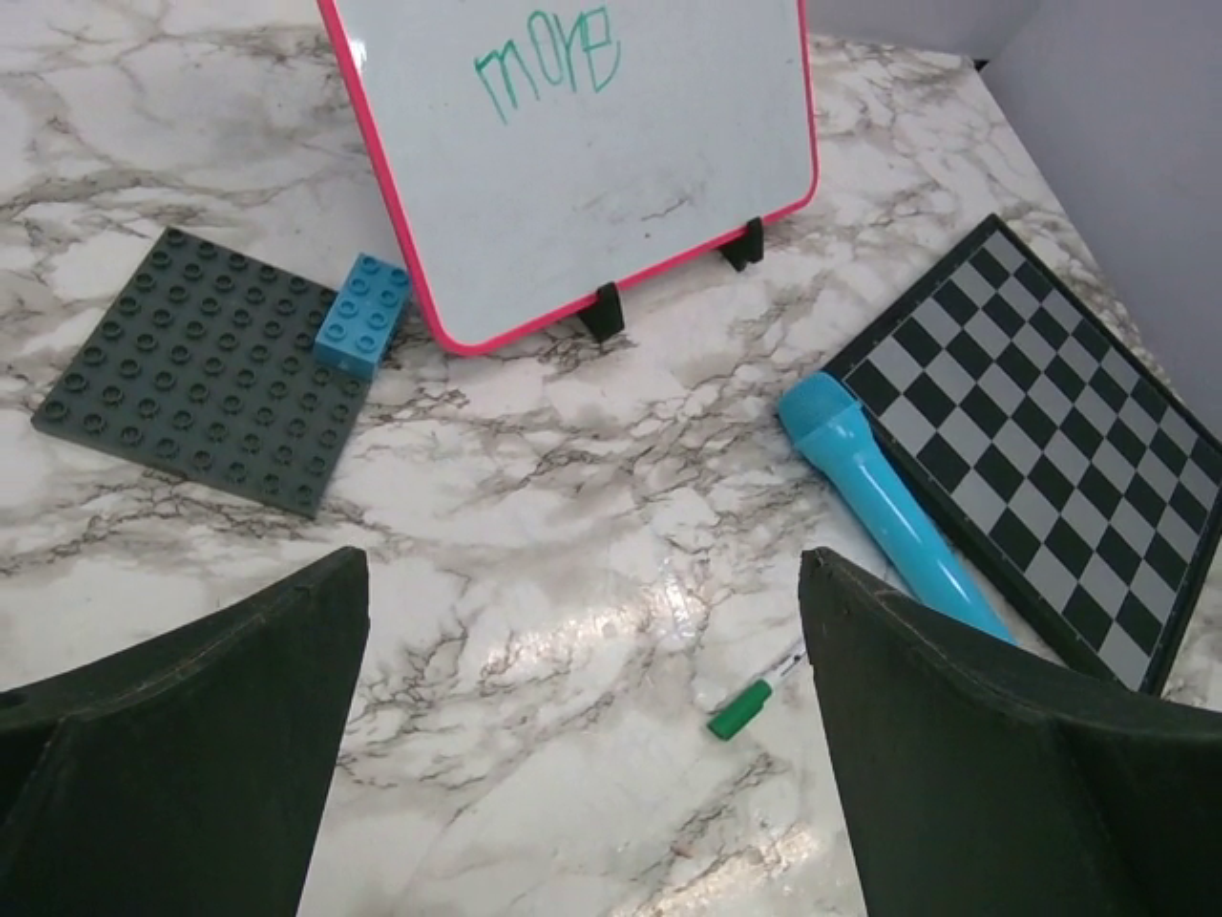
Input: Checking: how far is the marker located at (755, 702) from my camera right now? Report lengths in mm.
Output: 405mm
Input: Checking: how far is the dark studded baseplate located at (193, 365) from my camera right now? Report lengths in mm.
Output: 370mm
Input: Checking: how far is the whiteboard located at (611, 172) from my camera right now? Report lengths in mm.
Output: 443mm
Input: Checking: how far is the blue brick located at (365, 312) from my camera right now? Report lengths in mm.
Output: 393mm
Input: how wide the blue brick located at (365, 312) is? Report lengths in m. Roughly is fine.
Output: 0.03m
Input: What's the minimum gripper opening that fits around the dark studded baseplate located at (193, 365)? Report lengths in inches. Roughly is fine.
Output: 5in
